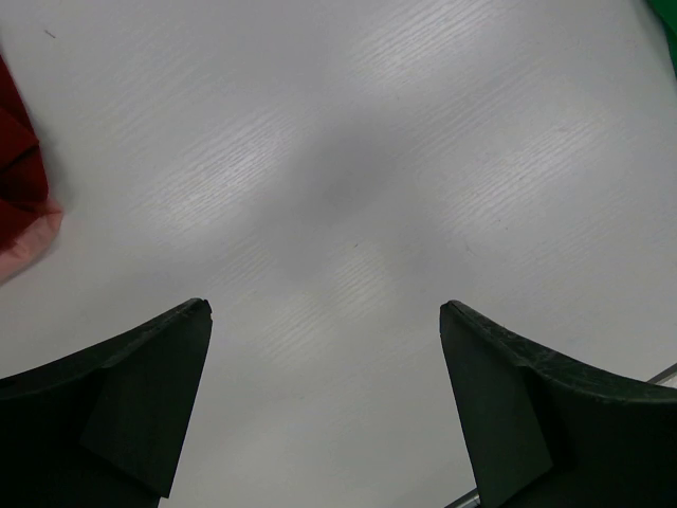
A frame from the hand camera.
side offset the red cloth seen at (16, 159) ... 18.3 centimeters to the left
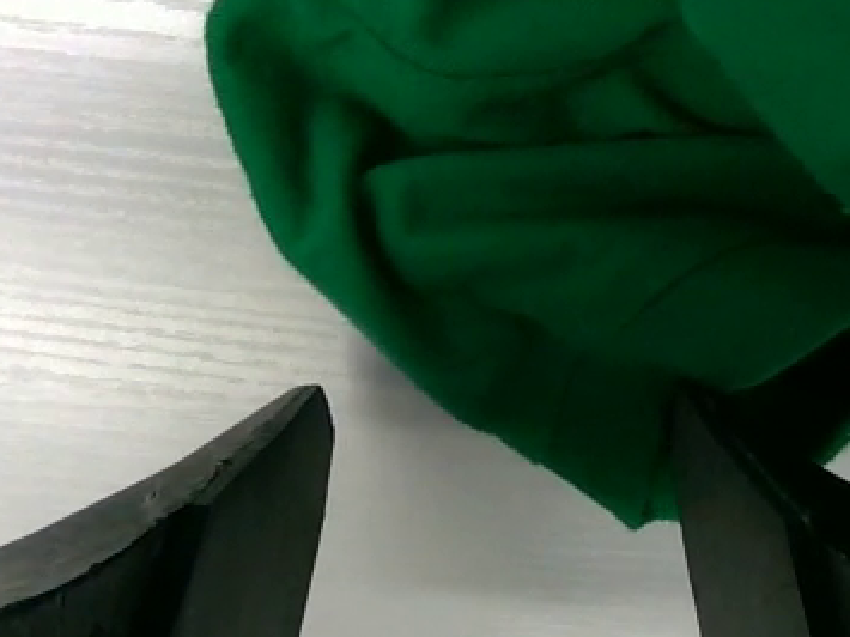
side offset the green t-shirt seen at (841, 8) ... 3.6 centimeters to the right
